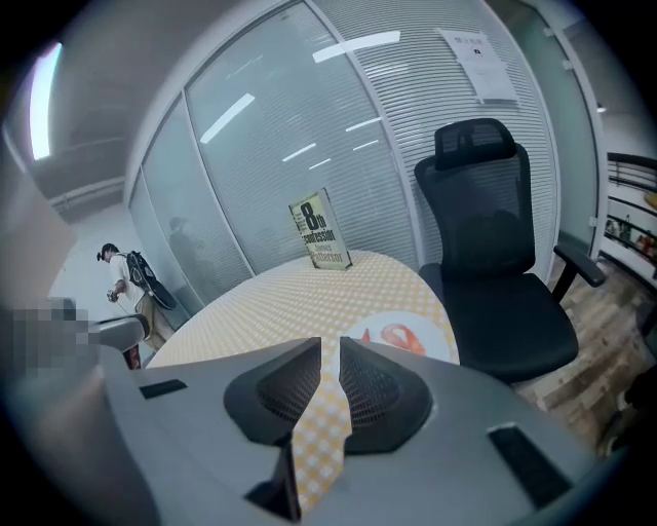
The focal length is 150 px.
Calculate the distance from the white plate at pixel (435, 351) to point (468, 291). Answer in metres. 0.577
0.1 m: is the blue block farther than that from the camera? can't see any blue block
